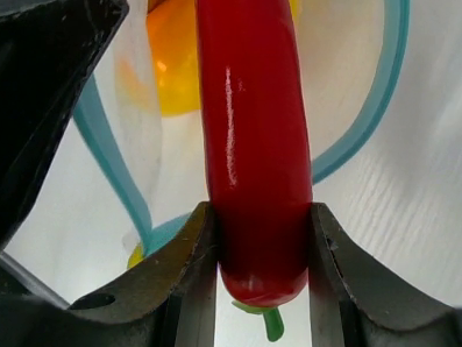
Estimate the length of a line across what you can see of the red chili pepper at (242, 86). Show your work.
Physical size ~ 2.8 cm
Endpoints: (201, 89), (300, 83)
Size in pixels = sqrt((300 - 201)**2 + (89 - 83)**2) = 99 px
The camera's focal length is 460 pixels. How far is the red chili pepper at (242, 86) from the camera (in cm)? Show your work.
Depth = focal length * physical size / size in pixels = 460 * 2.8 / 99 = 13.0 cm
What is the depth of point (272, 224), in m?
0.127
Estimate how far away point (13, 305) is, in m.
0.033
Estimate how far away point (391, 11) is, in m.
0.234
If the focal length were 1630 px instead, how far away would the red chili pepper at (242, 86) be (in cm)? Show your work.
Depth = focal length * physical size / size in pixels = 1630 * 2.8 / 99 = 46.1 cm
